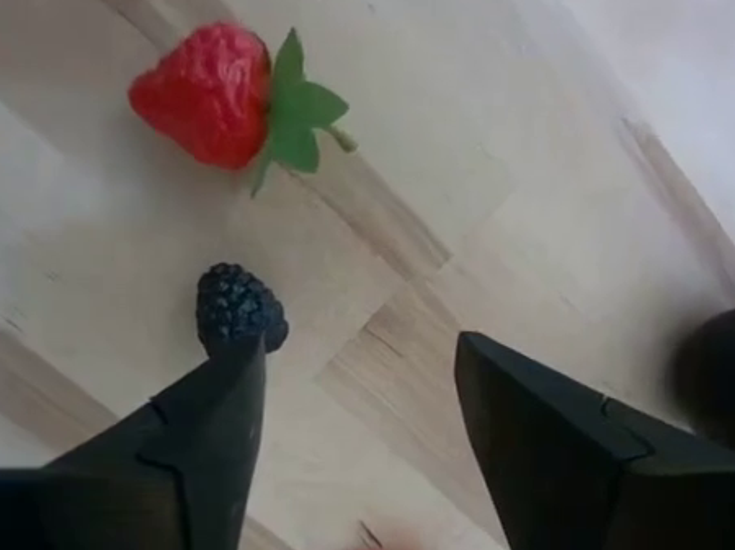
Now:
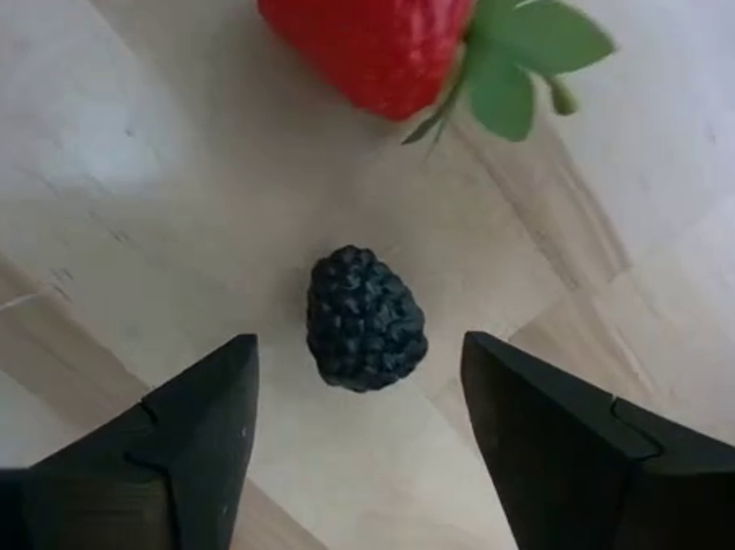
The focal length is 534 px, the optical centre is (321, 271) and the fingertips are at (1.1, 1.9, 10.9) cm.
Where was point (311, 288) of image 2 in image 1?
[198, 297]
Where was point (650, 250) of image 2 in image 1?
[463, 241]
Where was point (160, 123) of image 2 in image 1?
[75, 192]
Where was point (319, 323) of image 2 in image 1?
[202, 320]
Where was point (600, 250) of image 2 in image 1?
[423, 247]
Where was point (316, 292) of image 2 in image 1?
[200, 299]
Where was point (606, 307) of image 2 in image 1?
[438, 288]
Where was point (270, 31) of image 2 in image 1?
[146, 122]
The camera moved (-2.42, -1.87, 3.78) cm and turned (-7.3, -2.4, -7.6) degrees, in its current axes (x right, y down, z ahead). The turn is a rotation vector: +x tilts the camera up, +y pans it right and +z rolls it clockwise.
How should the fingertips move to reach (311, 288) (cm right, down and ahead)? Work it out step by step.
Same point in image 1: (198, 297)
Lens distortion: small
Corrected for the turn = (198, 297) rotated by (7.3, 2.4, 7.6) degrees = (223, 214)
Parallax in x = 223 - 311 = -88 px
Pixels from centre = 223 - 321 = -98 px
Depth = (focal length · move right - pixels from centre · move ahead) / parallax = (534 · (-2.42) - (-98) · 3.78) / (-88) = (-1292.28 - (-370.44)) / (-88) = -921.84 / (-88) = 10.5 cm
Right of the camera = (x - centre x) · depth / focal length = (311 - 321) · 10.5 / 534 = -0.2 cm
Down from the camera = (y - centre y) · depth / focal length = (288 - 271) · 10.5 / 534 = 0.3 cm
Offset = (right, down, depth) - fingertips = (-0.2, 0.3, 10.5) - (1.1, 1.9, 10.9) = (-1.3, -1.6, -0.4) cm
Would closing now pinch that exact spot? maybe
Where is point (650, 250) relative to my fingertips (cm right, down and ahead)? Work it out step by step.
Same point in image 1: (463, 241)
Lens distortion: small
Corrected for the turn = (463, 241) rotated by (7.3, 2.4, 7.6) degrees = (497, 192)
Parallax in x = 497 - 650 = -153 px
Pixels from centre = 497 - 321 = 176 px
Depth = (focal length · move right - pixels from centre · move ahead) / parallax = (534 · (-2.42) - 176 · 3.78) / (-153) = (-1292.28 - 665.28) / (-153) = -1957.56 / (-153) = 12.8 cm
Right of the camera = (x - centre x) · depth / focal length = (650 - 321) · 12.8 / 534 = 7.9 cm
Down from the camera = (y - centre y) · depth / focal length = (250 - 271) · 12.8 / 534 = -0.5 cm
Offset = (right, down, depth) - fingertips = (7.9, -0.5, 12.8) - (1.1, 1.9, 10.9) = (6.8, -2.4, 1.9) cm
Would closing now pinch that exact spot? no
